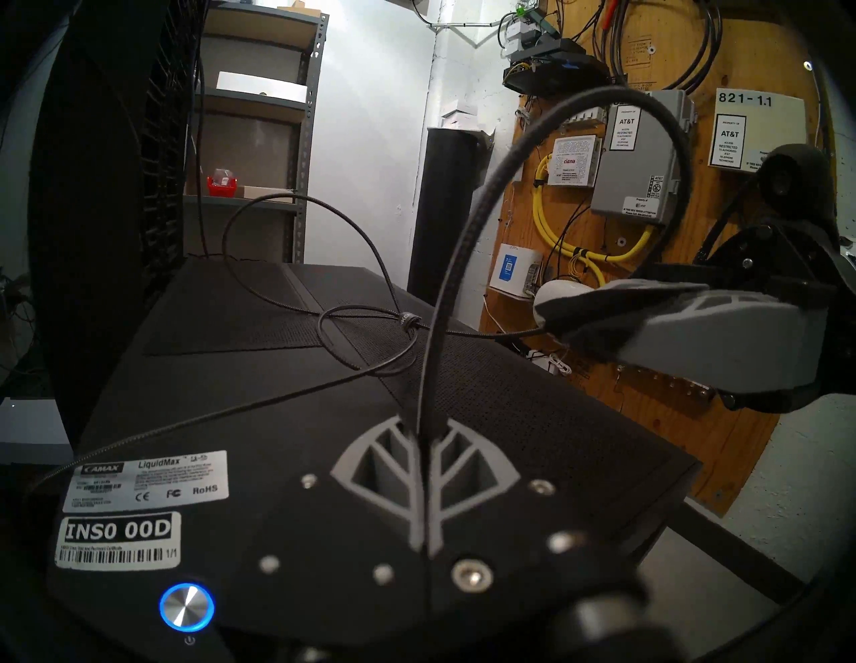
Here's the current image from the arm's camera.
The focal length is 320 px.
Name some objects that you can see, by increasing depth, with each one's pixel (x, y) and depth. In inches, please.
1. gray utility box: [637, 178]; 31.9 in
2. white box: [234, 82]; 39.3 in
3. white box: [574, 161]; 42.2 in
4. metal shelving unit: [305, 34]; 43.1 in
5. yellow cable: [567, 249]; 46.3 in
6. white box: [516, 270]; 52.2 in
7. black cylinder: [451, 168]; 60.5 in

